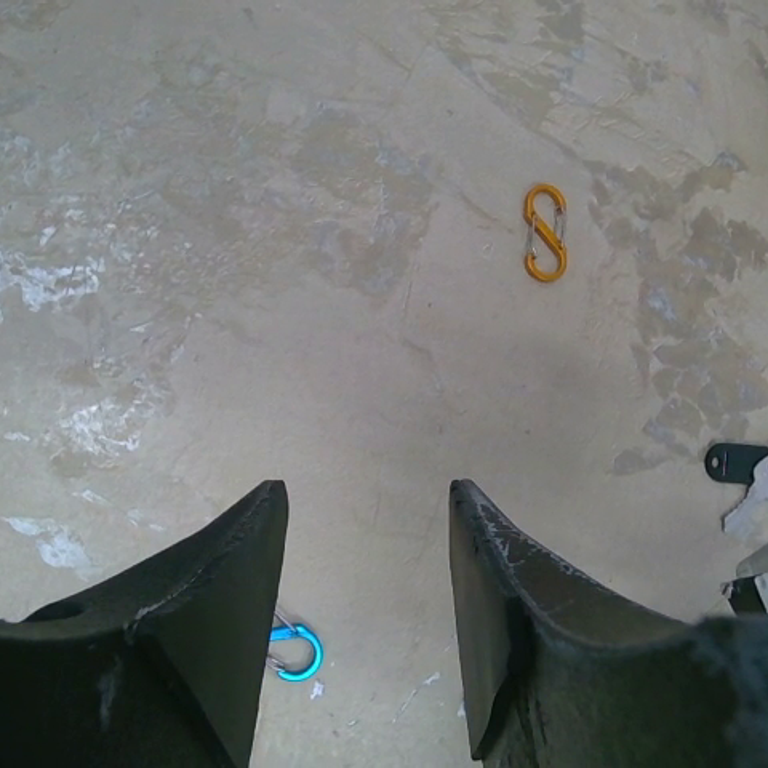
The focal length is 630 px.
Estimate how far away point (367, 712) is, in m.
0.283
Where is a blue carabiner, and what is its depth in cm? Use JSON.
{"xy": [295, 653], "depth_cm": 27.6}
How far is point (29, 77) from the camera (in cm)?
26.6
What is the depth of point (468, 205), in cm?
31.7
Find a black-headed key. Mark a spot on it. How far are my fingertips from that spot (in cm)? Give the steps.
Where the fingertips would meet: pixel (367, 494), depth: about 14.8 cm
Black-headed key: pixel (738, 464), depth: about 34.5 cm
Ahead = object depth - fingertip depth = 34.5 - 14.8 = 19.7 cm
Right of the fingertips: about 19.6 cm
Down from the fingertips: about 1.7 cm
Total distance = sqrt(ahead^2 + right^2 + down^2) = sqrt(19.7^2 + 19.6^2 + 1.7^2) = 27.8 cm
